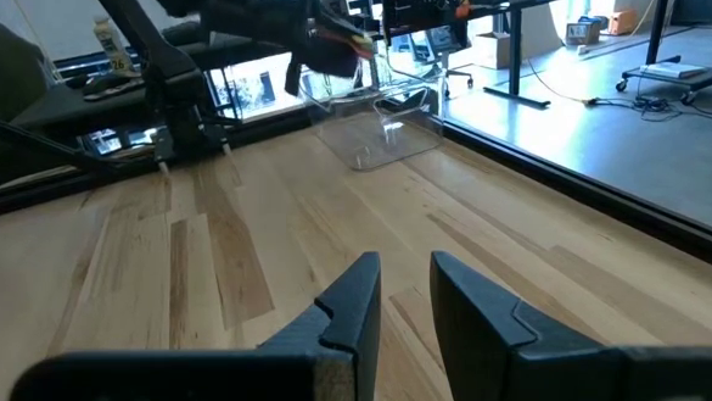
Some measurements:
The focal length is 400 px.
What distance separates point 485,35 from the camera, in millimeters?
Approximately 3871 mm.
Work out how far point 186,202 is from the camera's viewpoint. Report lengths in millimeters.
Approximately 562 mm.
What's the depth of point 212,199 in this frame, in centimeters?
Approximately 56.1 cm.
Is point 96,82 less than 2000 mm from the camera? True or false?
True.
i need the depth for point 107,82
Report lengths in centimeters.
Approximately 111.8 cm.
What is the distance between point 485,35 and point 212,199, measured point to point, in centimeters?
Approximately 397.7 cm.
